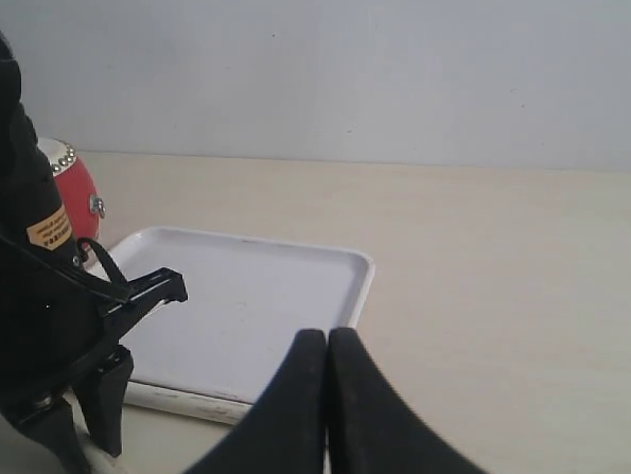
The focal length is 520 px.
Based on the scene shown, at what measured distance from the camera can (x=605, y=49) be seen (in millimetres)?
548

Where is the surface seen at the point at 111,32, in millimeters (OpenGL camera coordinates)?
(-252, 254, -648)

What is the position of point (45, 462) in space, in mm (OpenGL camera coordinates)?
(-165, -138, -330)

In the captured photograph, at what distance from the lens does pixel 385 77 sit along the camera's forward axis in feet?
2.01

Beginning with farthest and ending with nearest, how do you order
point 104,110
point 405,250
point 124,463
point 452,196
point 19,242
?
point 104,110
point 452,196
point 405,250
point 124,463
point 19,242

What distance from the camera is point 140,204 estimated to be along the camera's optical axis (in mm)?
610

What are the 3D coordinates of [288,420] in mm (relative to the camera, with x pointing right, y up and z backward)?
(-4, -27, -80)

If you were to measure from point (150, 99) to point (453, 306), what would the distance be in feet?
1.60

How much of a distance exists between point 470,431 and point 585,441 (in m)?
0.07

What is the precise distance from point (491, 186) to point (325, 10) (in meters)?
0.28

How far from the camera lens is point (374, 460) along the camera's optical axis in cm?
6.9

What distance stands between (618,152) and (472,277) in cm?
29.5

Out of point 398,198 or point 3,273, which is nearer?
point 3,273

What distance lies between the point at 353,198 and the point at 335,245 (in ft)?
0.33

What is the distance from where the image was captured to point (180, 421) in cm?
34.8

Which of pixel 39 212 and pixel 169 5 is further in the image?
pixel 169 5

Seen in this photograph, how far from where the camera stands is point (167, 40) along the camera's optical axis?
0.64 metres

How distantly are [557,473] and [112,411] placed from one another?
0.26m

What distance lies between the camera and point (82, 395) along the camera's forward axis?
0.30 m

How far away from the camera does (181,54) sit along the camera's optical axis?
0.65 metres

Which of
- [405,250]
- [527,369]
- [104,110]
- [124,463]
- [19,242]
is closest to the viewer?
[19,242]

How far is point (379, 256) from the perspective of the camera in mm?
498

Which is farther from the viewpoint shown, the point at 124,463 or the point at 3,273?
the point at 124,463
